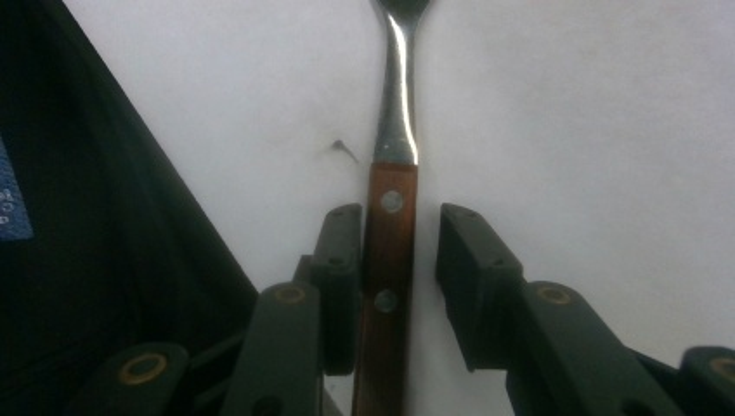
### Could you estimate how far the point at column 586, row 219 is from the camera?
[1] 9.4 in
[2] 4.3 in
[2]

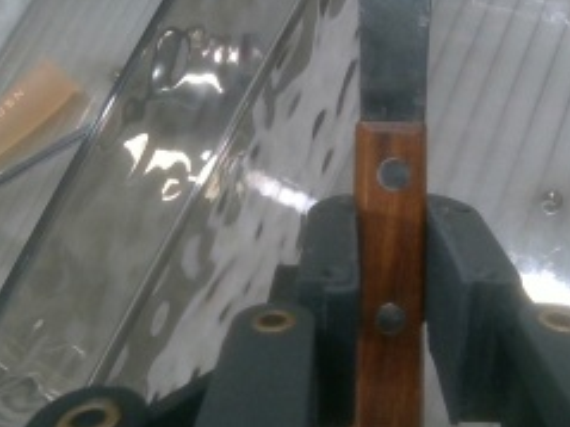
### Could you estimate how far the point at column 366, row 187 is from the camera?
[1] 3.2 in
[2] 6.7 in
[1]

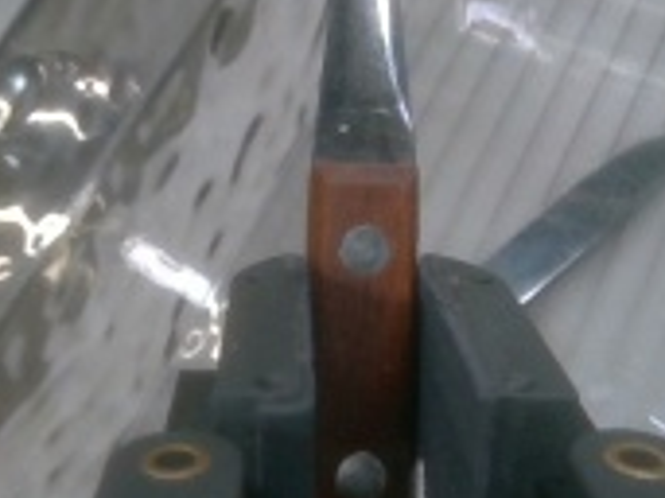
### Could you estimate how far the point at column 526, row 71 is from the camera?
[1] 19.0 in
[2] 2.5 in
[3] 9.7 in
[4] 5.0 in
[3]

